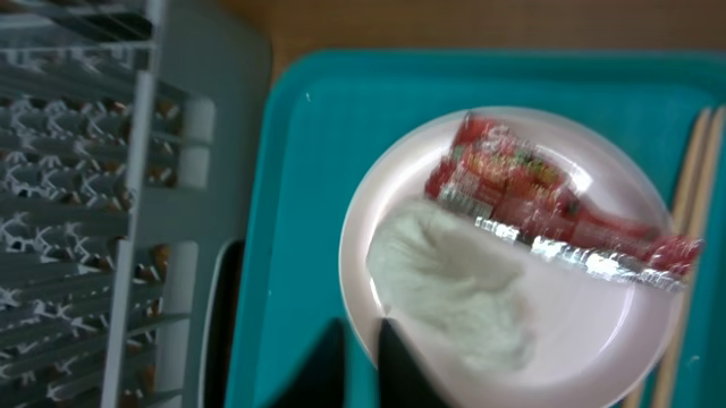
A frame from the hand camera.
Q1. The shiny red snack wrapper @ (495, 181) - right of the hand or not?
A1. yes

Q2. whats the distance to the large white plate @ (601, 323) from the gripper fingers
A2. 182 millimeters

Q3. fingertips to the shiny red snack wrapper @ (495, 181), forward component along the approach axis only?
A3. 132 millimeters

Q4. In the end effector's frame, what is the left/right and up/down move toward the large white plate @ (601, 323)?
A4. right 138 millimeters; down 78 millimeters

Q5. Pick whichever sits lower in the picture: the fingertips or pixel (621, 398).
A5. pixel (621, 398)

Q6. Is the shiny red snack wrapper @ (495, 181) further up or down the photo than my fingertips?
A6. up

